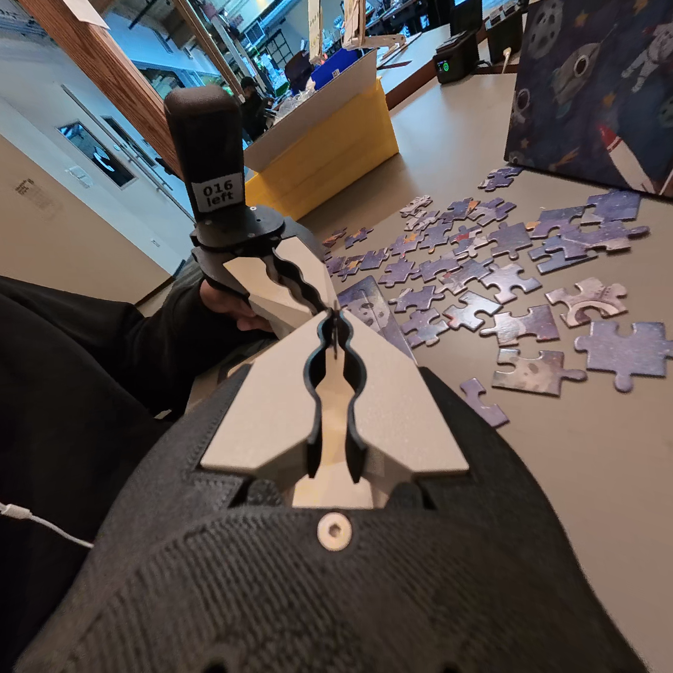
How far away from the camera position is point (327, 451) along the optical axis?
0.20m

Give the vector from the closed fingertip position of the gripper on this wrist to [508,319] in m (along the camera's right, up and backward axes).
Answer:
(0.113, -0.003, -0.033)

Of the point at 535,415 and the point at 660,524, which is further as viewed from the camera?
the point at 535,415

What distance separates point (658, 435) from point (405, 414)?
0.12 meters

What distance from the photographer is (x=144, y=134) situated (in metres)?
1.57

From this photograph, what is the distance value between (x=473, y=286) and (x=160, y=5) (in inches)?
307.45

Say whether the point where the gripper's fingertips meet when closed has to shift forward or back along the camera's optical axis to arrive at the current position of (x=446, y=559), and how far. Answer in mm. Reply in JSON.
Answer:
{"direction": "back", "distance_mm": 106}

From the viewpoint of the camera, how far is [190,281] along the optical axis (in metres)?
3.42

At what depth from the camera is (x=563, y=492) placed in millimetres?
123

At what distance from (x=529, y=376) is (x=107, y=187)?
5203mm

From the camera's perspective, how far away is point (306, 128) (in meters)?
0.42

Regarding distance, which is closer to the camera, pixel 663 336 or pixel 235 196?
pixel 663 336

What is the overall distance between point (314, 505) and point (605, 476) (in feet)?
0.50

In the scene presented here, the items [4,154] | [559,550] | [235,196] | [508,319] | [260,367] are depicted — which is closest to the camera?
[559,550]

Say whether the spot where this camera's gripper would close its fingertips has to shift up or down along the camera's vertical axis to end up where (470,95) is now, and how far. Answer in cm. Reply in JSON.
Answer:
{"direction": "up", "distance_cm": 37.6}

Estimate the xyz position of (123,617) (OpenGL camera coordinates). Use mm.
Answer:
(-31, -40, -41)

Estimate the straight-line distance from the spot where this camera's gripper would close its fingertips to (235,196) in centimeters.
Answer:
15.8

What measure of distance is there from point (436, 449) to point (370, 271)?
0.26 metres

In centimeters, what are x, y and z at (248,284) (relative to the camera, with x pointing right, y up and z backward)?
(-6.1, 3.6, -19.5)

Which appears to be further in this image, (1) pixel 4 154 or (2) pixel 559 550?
(1) pixel 4 154

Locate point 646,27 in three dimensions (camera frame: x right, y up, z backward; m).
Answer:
(0.180, 0.179, -0.164)

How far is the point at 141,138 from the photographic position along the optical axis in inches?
189.46

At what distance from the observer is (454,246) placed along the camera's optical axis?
25.9 cm

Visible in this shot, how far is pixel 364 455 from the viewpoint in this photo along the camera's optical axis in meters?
0.07

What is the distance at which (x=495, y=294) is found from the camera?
20.3cm

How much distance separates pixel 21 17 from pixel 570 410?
19.742 ft

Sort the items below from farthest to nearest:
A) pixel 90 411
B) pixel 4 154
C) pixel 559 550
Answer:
pixel 4 154, pixel 90 411, pixel 559 550
